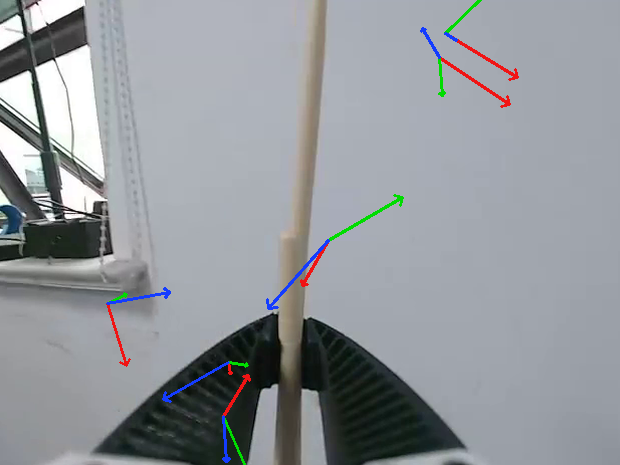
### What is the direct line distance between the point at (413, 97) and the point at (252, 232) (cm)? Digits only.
20.0

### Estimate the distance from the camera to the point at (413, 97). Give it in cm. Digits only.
34.5

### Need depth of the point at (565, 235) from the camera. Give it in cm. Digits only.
30.6

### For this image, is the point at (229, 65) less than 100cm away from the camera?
Yes

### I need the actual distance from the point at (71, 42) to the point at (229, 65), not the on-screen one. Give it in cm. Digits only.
50.4

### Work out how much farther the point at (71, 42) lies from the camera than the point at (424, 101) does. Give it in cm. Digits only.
43.9

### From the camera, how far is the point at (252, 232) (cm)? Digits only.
44.9

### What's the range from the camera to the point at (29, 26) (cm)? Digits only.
78.1

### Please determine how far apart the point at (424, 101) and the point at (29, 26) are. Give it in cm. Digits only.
75.6

